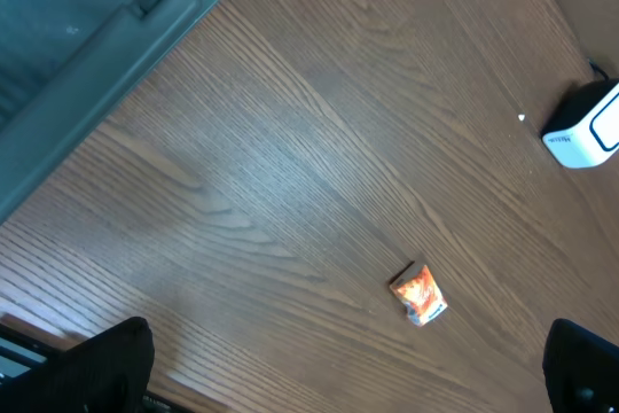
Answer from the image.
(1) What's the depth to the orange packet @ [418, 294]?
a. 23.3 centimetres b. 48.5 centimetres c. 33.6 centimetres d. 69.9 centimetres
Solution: b
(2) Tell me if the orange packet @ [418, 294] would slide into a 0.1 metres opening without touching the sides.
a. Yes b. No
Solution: a
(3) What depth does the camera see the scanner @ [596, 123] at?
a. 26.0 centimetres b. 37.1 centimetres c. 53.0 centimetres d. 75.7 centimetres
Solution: c
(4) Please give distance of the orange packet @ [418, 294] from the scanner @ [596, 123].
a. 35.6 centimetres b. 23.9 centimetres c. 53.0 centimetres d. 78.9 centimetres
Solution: a
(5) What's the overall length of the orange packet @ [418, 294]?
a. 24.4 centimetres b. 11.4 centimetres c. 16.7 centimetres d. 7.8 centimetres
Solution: d
